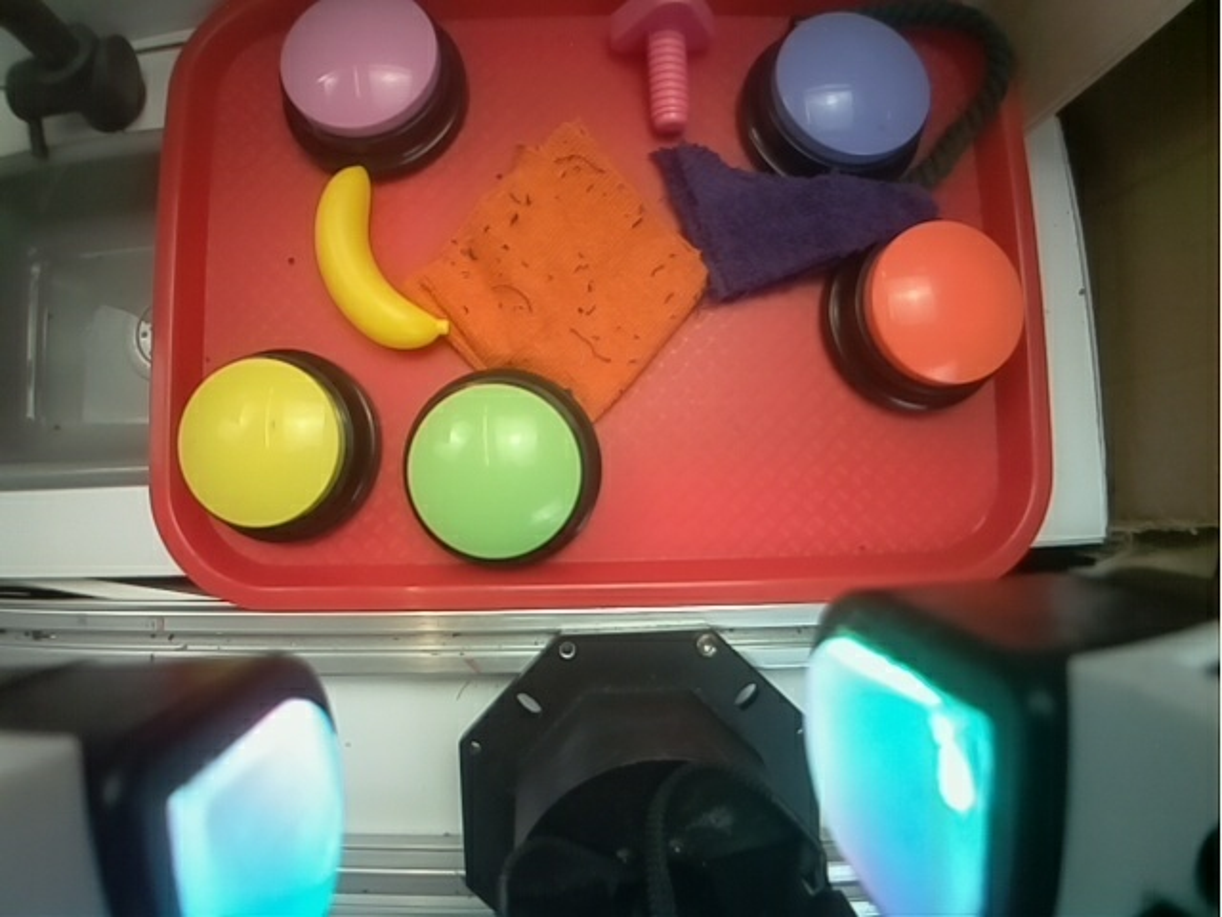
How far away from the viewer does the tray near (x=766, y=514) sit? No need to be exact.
29 centimeters.
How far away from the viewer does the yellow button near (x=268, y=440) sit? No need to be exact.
26 centimeters.
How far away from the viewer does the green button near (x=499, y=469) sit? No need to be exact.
25 centimeters.
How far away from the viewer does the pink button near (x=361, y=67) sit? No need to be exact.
26 centimeters.
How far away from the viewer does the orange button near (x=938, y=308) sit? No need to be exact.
26 centimeters.
